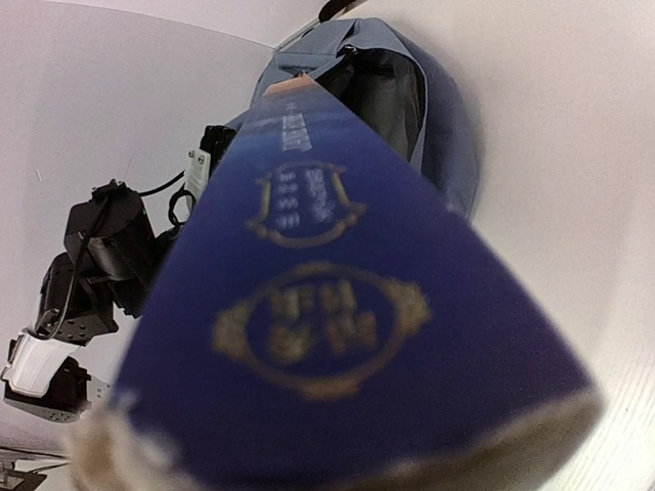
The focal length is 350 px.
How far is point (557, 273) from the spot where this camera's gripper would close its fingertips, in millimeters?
195

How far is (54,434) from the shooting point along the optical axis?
0.622m

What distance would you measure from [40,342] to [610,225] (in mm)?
494

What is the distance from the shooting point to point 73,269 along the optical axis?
268 millimetres

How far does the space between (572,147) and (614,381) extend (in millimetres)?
158

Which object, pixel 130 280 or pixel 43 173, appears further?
pixel 43 173

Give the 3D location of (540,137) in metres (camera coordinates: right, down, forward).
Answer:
(0.162, -0.080, 0.216)

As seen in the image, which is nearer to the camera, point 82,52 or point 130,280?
point 130,280

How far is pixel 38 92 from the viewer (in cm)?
50.4

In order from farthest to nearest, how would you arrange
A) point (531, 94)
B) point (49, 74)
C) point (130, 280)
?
point (49, 74) → point (130, 280) → point (531, 94)

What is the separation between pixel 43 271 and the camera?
22.61 inches

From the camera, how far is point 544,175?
0.214 metres

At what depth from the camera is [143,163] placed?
2.149ft

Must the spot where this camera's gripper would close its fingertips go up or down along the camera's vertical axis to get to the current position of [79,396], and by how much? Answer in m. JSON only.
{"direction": "down", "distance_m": 0.167}

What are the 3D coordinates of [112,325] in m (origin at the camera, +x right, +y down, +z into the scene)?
(-0.192, 0.073, 0.281)

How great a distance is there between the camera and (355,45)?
0.323 m

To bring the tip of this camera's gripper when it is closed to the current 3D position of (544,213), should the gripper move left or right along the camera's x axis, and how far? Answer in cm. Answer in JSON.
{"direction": "right", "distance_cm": 15.6}

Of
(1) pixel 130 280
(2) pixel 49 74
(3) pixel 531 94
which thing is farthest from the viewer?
(2) pixel 49 74

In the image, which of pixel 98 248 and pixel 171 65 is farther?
pixel 171 65

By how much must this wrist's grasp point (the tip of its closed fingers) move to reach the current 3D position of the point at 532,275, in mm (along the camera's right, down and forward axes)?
(148, -30, 125)

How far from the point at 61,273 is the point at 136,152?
454 mm

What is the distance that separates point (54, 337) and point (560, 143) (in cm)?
46.3

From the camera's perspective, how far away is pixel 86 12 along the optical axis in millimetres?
514

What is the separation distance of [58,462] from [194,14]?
114.4 cm

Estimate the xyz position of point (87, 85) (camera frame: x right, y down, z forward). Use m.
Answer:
(-0.473, -0.327, 0.558)

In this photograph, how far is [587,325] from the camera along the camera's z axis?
178 millimetres

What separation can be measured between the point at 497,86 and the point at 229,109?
2.030 ft
